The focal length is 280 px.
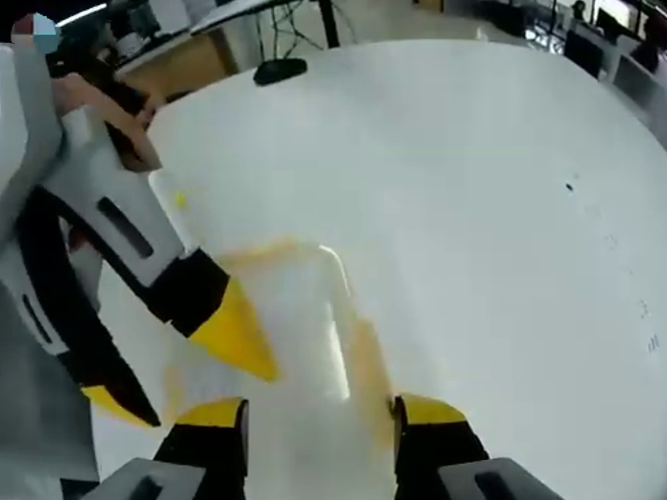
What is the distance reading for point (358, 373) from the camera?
0.187m

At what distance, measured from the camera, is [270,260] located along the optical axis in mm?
245

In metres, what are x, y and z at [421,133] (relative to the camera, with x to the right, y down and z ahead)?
(0.108, -0.142, 0.311)

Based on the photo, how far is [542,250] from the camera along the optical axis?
8.42 inches

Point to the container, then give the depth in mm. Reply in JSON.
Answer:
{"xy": [301, 337], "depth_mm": 206}

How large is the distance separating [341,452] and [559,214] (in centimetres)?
30.5

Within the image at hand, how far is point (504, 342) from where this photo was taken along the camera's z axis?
18.0 centimetres

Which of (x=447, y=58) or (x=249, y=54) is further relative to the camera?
(x=249, y=54)

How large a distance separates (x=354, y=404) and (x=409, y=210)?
6.77 inches

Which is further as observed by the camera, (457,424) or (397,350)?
(397,350)

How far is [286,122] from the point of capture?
0.356 m

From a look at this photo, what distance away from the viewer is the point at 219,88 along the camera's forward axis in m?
0.474

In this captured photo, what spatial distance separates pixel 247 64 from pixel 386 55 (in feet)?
4.602

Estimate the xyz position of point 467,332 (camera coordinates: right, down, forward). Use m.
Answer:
(0.101, 0.060, 0.190)

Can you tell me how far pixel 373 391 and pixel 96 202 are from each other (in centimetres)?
19.1

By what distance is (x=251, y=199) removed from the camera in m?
0.286

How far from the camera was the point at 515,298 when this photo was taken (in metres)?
0.196

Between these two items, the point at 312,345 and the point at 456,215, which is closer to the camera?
the point at 312,345
